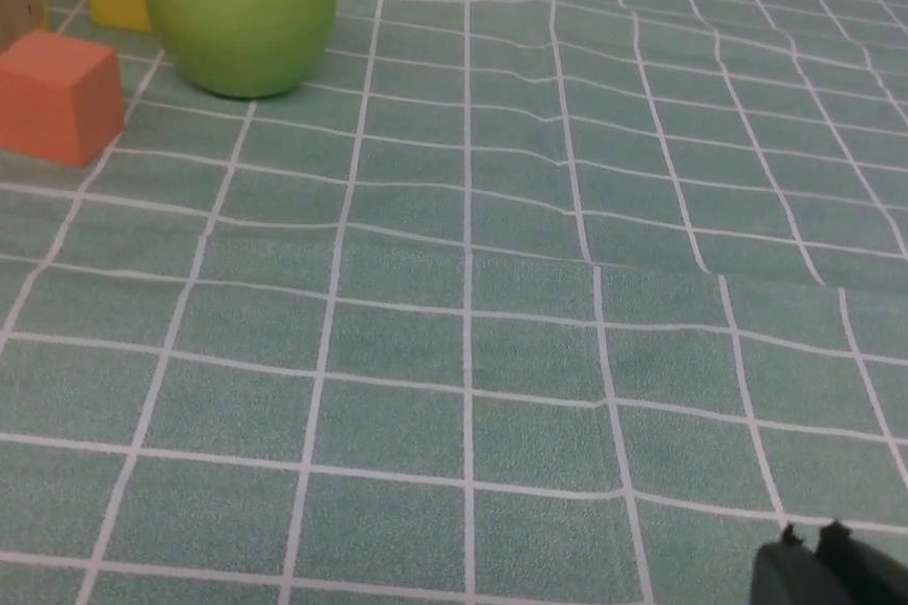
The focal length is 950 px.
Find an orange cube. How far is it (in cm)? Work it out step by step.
Position in the image: (55, 93)
Opposite edges: (42, 160), (65, 35)
Apparent size = √((65 - 42)² + (160 - 35)²) = 127 px
Actual size ≈ 4.8 cm
Depth = focal length · actual size / apparent size = 950 · 4.8 / 127 = 35.9 cm
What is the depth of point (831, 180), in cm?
45.0
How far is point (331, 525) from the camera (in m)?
0.26
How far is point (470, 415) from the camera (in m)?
0.30
